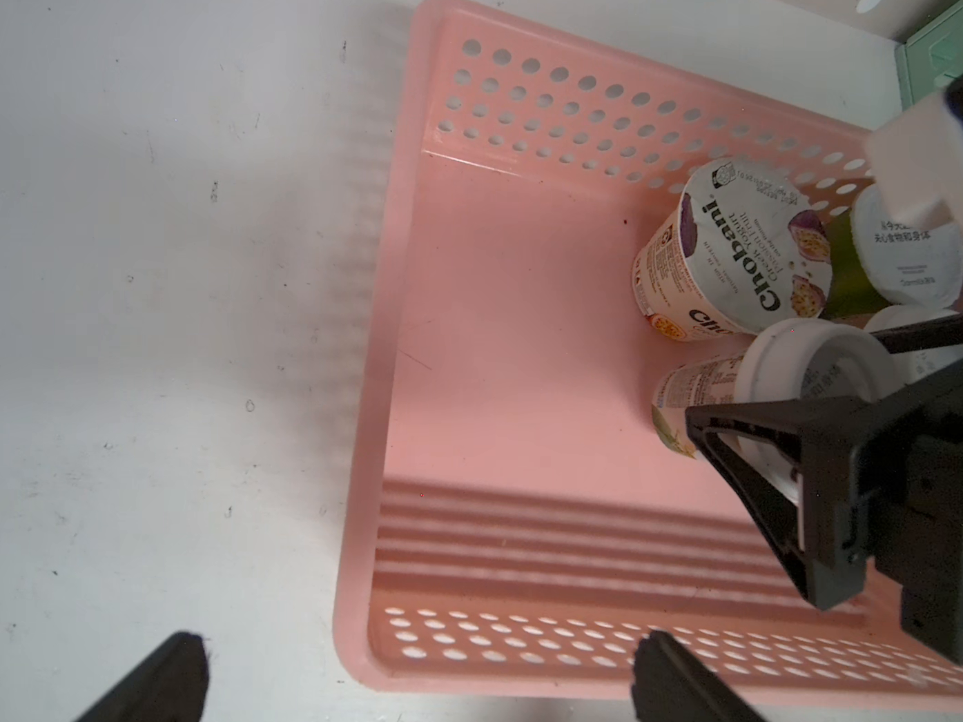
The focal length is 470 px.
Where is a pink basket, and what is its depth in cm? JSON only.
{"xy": [537, 538], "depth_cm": 24.7}
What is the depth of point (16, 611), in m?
0.197
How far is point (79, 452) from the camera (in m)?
0.213
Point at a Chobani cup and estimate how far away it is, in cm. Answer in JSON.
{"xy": [730, 270], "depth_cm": 23.4}
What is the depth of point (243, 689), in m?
0.208
